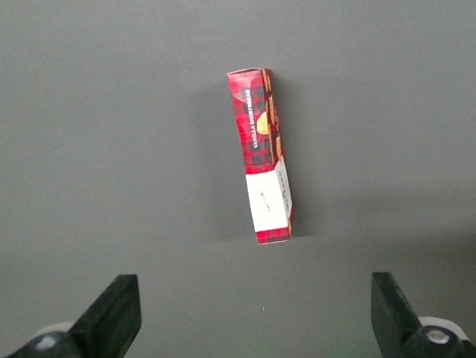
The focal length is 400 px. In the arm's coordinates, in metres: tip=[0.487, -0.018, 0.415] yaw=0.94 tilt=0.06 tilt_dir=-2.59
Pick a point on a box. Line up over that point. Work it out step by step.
Box: pixel (250, 85)
Where the gripper would land: (286, 143)
Offset right in the picture ≈ -0.037 m
Offset up in the picture ≈ 0.081 m
Picture right, in the arm's axes = (cos(yaw), sin(yaw)) = (cos(0.94), sin(0.94)) = (0.590, 0.808)
Picture up, in the arm's axes = (-sin(yaw), cos(yaw)) = (-0.808, 0.590)
Move = offset right * picture right + offset up * picture up = -0.037 * (0.590, 0.808) + 0.081 * (-0.808, 0.590) = (-0.087, 0.018) m
New position = tip + move = (0.487, -0.018) + (-0.087, 0.018) = (0.400, 0.000) m
Distance to move = sqrt((-0.087)^2 + 0.018^2) = 0.089 m
Lined up already (within 0.02 m)? 0.089 >= 0.02, so no
